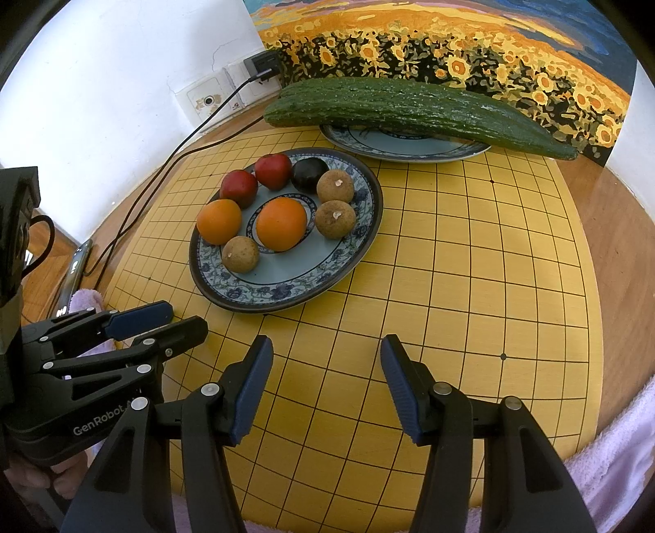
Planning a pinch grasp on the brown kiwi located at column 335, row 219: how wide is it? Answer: roughly 0.9in
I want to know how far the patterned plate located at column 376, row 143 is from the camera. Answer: Close to 7.8in.
